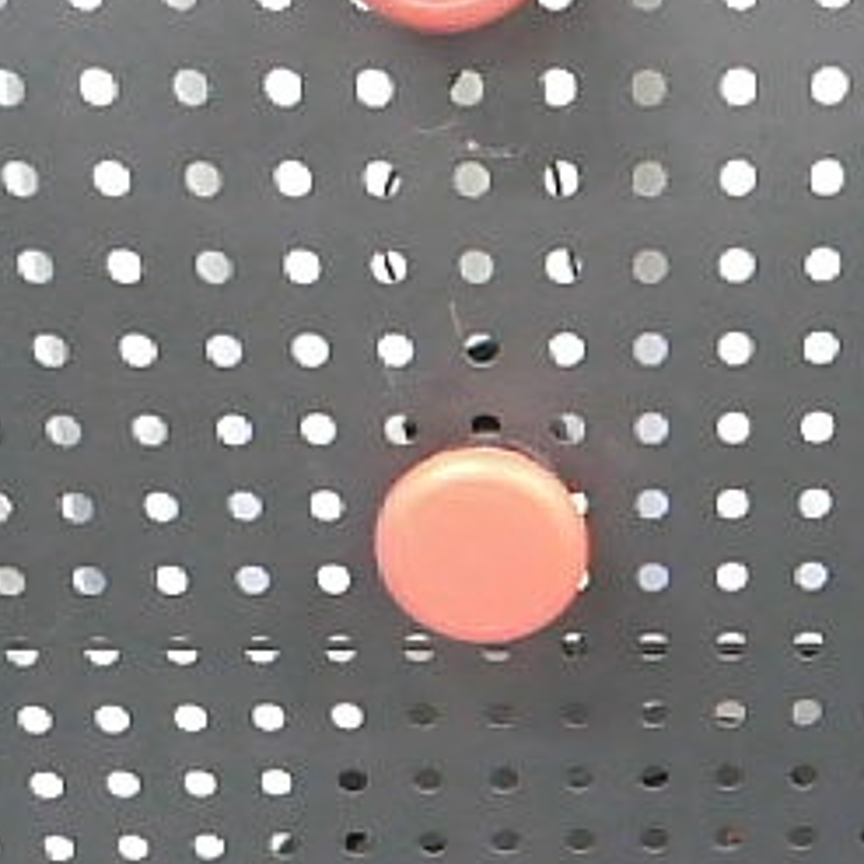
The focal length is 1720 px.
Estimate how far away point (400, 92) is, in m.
0.30
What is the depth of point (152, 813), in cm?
36.2
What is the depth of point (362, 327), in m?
0.32
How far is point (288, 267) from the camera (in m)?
0.31
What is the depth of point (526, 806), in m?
0.36
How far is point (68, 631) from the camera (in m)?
0.34
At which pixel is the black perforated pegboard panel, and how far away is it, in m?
(445, 617), 0.319 m
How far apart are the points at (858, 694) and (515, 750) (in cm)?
7.2
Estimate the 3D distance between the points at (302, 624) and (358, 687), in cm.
1.8
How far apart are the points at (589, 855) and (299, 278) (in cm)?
13.6
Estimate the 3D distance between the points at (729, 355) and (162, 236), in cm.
10.5
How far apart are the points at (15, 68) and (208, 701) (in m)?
0.12
